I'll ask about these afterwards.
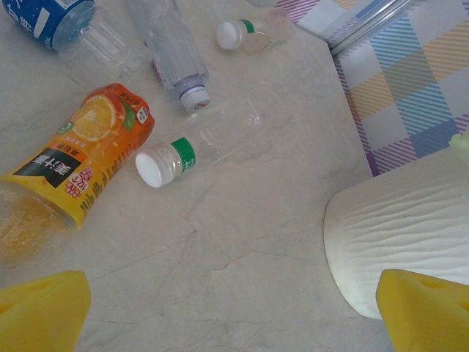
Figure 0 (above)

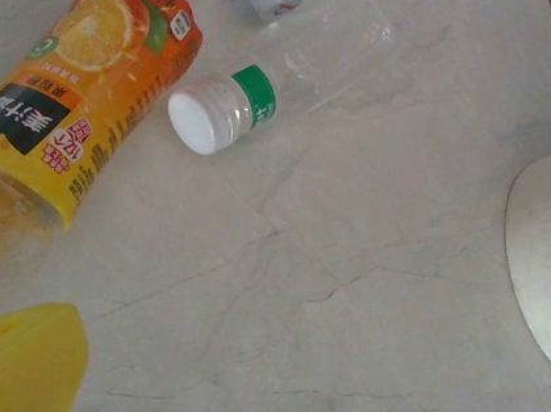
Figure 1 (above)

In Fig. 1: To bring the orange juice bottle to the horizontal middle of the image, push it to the right.
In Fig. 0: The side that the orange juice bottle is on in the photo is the left.
